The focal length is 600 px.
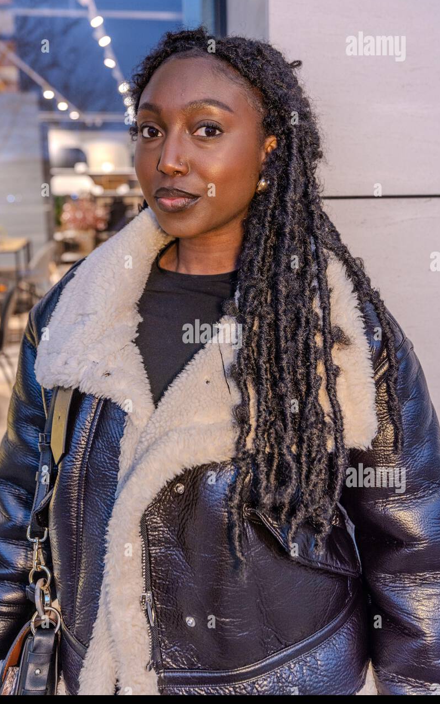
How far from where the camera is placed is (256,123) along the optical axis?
110 centimetres

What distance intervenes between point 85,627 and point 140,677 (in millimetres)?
141

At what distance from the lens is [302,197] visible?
1165 mm

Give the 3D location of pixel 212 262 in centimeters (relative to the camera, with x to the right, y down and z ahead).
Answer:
(-2, -18, 121)

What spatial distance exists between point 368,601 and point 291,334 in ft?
1.75

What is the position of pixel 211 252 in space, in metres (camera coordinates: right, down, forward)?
(-0.02, -0.20, 1.20)

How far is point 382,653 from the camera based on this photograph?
1087 mm

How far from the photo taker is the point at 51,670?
1105 millimetres

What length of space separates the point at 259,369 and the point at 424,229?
701 mm

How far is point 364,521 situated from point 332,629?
7.8 inches

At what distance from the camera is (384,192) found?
146cm

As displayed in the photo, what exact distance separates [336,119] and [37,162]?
8393mm

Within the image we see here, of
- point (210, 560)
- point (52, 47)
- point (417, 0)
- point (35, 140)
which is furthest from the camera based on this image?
point (35, 140)

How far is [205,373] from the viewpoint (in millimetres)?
1078

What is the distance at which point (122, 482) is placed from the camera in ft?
3.50

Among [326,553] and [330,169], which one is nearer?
[326,553]

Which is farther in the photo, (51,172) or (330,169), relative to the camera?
(51,172)

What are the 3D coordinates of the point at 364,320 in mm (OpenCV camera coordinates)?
(262, -57, 1085)

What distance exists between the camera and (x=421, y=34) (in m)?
1.41

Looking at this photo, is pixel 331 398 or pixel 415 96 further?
pixel 415 96

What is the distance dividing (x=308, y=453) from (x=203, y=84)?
669 mm

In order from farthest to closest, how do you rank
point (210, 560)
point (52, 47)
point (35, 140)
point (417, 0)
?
point (35, 140) → point (52, 47) → point (417, 0) → point (210, 560)

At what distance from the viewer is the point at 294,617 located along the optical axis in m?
1.04
